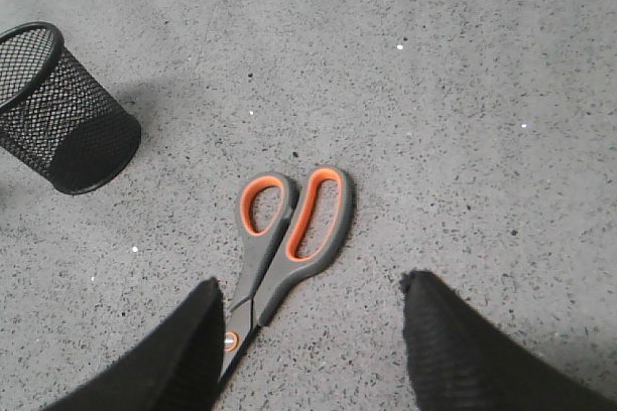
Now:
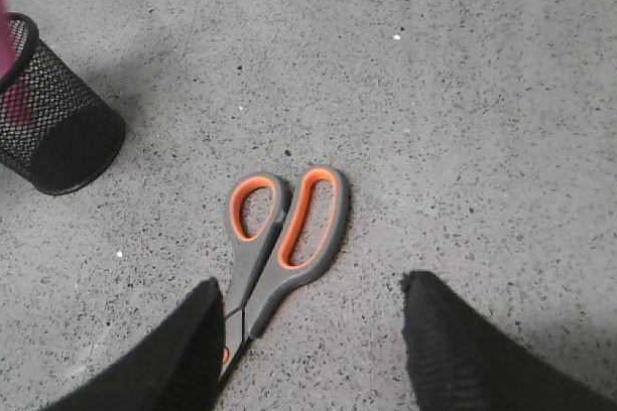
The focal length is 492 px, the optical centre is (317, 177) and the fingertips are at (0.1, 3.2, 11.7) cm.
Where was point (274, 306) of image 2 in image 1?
[281, 296]
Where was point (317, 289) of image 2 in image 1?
[322, 281]
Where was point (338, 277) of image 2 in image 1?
[342, 270]
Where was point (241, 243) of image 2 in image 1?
[251, 237]
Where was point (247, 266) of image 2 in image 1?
[256, 259]
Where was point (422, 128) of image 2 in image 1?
[423, 131]
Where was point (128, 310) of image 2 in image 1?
[143, 301]
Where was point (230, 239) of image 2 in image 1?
[240, 234]
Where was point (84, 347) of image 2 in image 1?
[100, 335]
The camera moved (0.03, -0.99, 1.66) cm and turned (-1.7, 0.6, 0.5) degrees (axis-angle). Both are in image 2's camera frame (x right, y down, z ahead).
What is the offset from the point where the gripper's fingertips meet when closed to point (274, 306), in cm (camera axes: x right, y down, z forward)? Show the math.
Same point in image 1: (281, 296)
Lens distortion: small
Without the rotation = (281, 296) rotated by (1.7, -0.6, -0.5) degrees = (277, 281)
Parallax in y = 281 − 306 = -25 px
Pixels from centre = 281 − 177 = 104 px
Depth = (focal length × move down − pixels from centre × move ahead) / parallax = (492 × (-0.99) − 104 × 1.66) / (-25) = (-487.08 − 172.64) / (-25) = -659.72 / (-25) = 26.4 cm
Right of the camera = (x − centre x) × depth / focal length = (274 − 317) × 26.4 / 492 = -2.3 cm
Down from the camera = (y − centre y) × depth / focal length = (306 − 177) × 26.4 / 492 = 6.9 cm
Offset = (right, down, depth) − fingertips = (-2.3, 6.9, 26.4) − (0.1, 3.2, 11.7) = (-2.4, 3.7, 14.7) cm
Between the fingers? no
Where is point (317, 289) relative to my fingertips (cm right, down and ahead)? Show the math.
Same point in image 1: (322, 281)
Lens distortion: small
Without the rotation = (322, 281) rotated by (1.7, -0.6, -0.5) degrees = (318, 266)
Parallax in y = 266 − 289 = -23 px
Pixels from centre = 266 − 177 = 89 px
Depth = (focal length × move down − pixels from centre × move ahead) / parallax = (492 × (-0.99) − 89 × 1.66) / (-23) = (-487.08 − 147.74) / (-23) = -634.82 / (-23) = 27.6 cm
Right of the camera = (x − centre x) × depth / focal length = (317 − 317) × 27.6 / 492 = 0.0 cm
Down from the camera = (y − centre y) × depth / focal length = (289 − 177) × 27.6 / 492 = 6.3 cm
Offset = (right, down, depth) − fingertips = (0.0, 6.3, 27.6) − (0.1, 3.2, 11.7) = (-0.1, 3.1, 15.9) cm
Between the fingers? no
